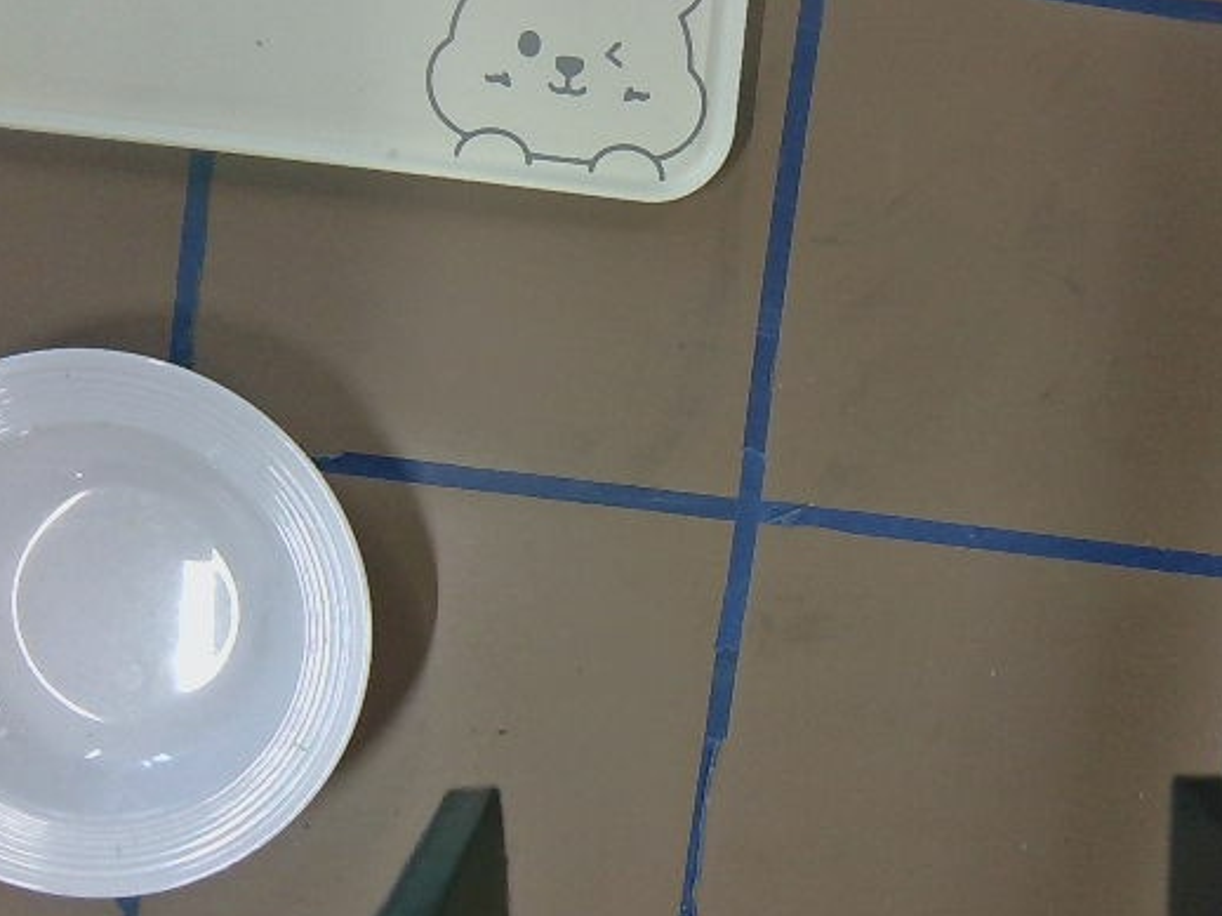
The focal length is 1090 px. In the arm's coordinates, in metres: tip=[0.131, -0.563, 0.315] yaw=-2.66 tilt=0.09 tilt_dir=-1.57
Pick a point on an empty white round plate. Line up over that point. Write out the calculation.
Empty white round plate: at (156, 627)
Going straight down, the gripper lands at: (748, 537)
Gap right in the image ≈ -0.255 m
Gap up in the image ≈ -0.032 m
Image right, in the arm's axes = (cos(yaw), sin(yaw)) = (cos(-2.66), sin(-2.66)) = (-0.886, -0.463)
Image up, in the arm's axes = (-sin(yaw), cos(yaw)) = (0.463, -0.886)
Move = gap right * image right + gap up * image up = -0.255 * (-0.886, -0.463) + (-0.032) * (0.463, -0.886) = (0.211, 0.146) m
Goal = tip + move = (0.131, -0.563) + (0.211, 0.146) = (0.342, -0.417) m
Distance to move = sqrt(0.211^2 + 0.146^2) = 0.257 m
Lined up before moving (within 0.02 m)? 0.257 >= 0.02, so no
